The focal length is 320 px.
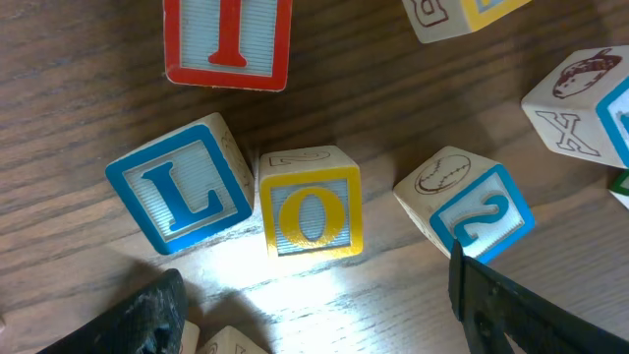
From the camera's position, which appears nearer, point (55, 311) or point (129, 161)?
point (129, 161)

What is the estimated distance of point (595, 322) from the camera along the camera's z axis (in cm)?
16.9

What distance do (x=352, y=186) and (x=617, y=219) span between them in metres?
0.149

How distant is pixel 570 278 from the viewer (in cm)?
15.8

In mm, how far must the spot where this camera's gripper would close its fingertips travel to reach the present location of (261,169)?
40

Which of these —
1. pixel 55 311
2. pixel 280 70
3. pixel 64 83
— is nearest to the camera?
pixel 280 70

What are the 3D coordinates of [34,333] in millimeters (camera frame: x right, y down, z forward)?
(-108, 62, 124)

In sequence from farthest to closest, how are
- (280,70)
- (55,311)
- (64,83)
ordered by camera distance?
(55,311), (64,83), (280,70)

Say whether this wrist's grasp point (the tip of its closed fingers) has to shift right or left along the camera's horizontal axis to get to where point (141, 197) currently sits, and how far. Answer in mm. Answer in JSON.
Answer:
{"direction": "left", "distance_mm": 45}

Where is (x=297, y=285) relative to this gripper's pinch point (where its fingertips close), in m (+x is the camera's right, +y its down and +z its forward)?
(-0.006, 0.012, 0.041)

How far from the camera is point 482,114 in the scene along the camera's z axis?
0.126 m

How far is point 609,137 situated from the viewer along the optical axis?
101 mm

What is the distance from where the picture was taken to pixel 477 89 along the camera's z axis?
4.83 inches

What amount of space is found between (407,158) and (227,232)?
7.6 centimetres

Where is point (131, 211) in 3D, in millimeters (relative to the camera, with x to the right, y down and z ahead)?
(-49, 10, 86)

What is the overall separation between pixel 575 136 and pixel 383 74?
72mm

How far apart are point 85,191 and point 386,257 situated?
0.392ft

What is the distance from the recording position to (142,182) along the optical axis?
0.084 metres

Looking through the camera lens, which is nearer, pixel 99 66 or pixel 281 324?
pixel 99 66

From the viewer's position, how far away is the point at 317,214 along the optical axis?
0.094 meters

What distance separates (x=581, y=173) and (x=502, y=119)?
50 millimetres

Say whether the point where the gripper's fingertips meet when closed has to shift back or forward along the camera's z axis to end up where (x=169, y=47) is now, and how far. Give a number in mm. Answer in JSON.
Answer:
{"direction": "back", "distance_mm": 19}

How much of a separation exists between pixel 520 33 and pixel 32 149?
17.8cm

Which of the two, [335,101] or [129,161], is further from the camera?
[335,101]

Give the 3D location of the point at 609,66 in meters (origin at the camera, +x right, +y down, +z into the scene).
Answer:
(0.099, -0.036, 0.105)

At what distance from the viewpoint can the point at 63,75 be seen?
101 millimetres

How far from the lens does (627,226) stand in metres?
0.154
